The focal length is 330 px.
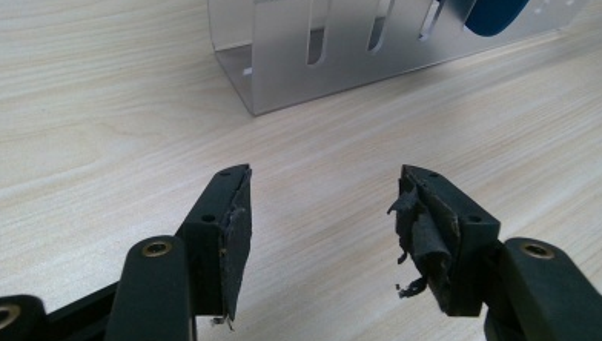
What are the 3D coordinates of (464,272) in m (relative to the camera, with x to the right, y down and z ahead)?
(0.037, 0.023, 0.075)

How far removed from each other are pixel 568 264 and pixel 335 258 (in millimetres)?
94

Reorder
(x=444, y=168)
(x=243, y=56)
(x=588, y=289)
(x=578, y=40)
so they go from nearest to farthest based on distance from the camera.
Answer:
(x=588, y=289) → (x=444, y=168) → (x=243, y=56) → (x=578, y=40)

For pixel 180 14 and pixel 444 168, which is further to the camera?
pixel 180 14

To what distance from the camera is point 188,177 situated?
0.162 m

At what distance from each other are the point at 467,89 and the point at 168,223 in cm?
20.7

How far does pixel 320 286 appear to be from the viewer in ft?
0.456

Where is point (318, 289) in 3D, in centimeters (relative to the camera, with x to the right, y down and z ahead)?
(0.7, 5.0, 13.8)

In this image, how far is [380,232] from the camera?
0.516ft

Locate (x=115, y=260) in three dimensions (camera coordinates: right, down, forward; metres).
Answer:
(-0.076, 0.037, 0.135)

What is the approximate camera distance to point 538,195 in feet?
0.600

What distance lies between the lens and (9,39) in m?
0.202

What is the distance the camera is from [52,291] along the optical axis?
125 mm

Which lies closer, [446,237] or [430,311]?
[446,237]

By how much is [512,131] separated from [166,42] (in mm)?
230

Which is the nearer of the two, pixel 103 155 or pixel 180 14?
pixel 103 155

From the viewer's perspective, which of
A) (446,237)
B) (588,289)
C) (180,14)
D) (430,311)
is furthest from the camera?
(180,14)

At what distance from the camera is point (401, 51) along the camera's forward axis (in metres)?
0.206

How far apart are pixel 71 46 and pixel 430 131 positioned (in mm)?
227

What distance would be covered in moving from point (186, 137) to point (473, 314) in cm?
15.0

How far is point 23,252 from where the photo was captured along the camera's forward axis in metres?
0.132

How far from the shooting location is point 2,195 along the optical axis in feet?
0.475
